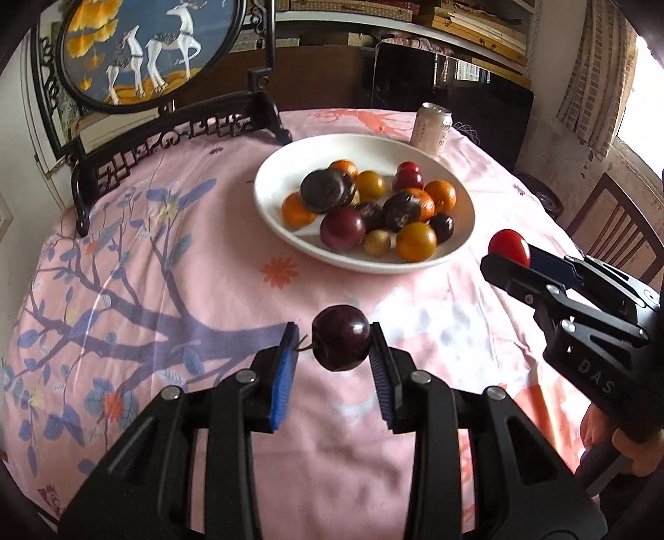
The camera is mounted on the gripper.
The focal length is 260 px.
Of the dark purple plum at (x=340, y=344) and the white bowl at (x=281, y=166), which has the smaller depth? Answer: the dark purple plum
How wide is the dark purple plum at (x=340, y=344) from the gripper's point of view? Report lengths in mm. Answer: 25 mm
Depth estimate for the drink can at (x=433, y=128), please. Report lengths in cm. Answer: 36.3 cm
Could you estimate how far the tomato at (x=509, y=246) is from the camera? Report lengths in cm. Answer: 12.4 cm
